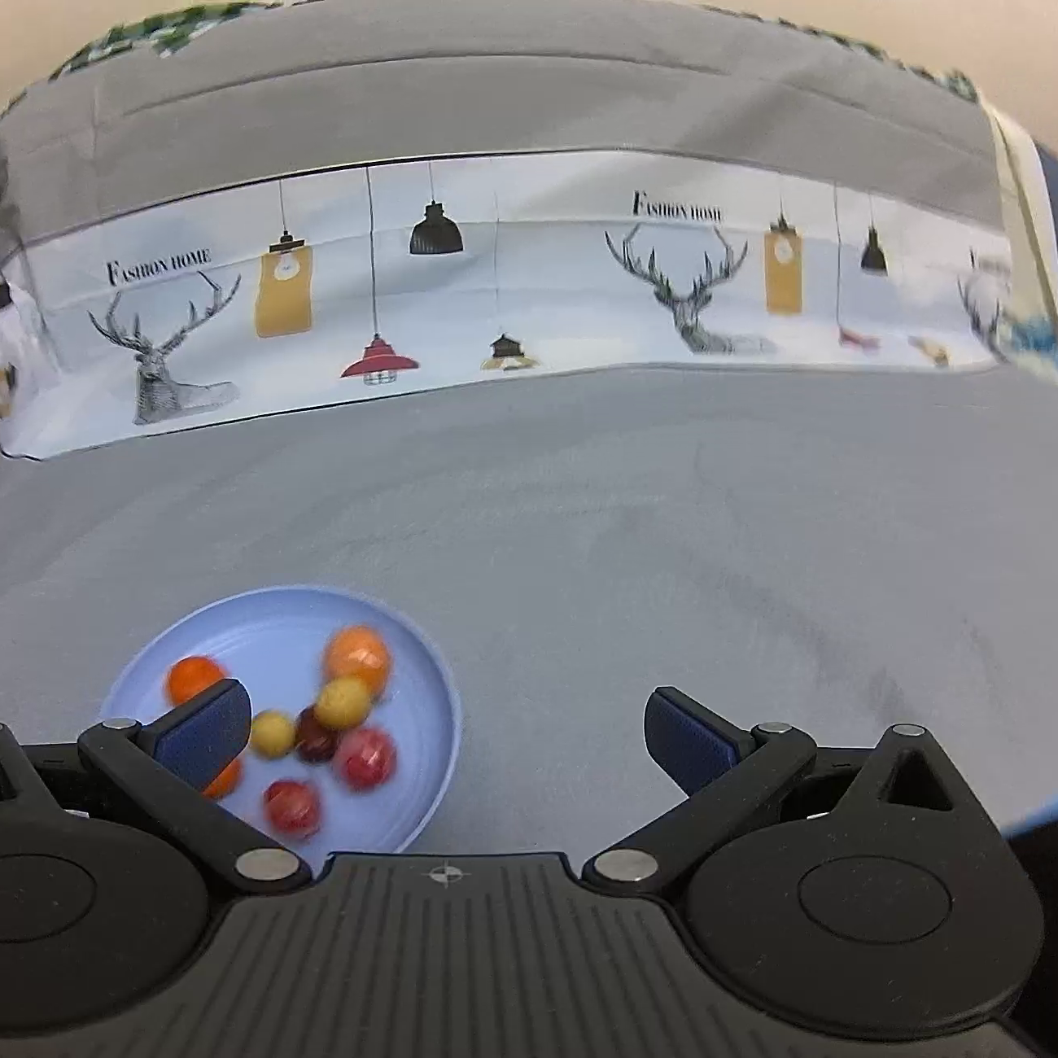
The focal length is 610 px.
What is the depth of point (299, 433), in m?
0.540
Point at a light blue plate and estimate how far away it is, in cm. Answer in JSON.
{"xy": [270, 637], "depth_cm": 35.6}
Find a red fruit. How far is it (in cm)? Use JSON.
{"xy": [365, 758], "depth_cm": 27.4}
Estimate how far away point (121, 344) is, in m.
0.621
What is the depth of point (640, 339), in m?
0.638
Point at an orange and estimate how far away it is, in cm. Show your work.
Position in the image: (356, 652)
Endpoints: (327, 645), (391, 670)
Size in the image = sqrt((391 - 327)^2 + (670 - 645)^2) = 69 px
Actual size ≈ 3.6 cm
Depth = focal length * actual size / size in the image = 610 * 3.6 / 69 = 31.8 cm
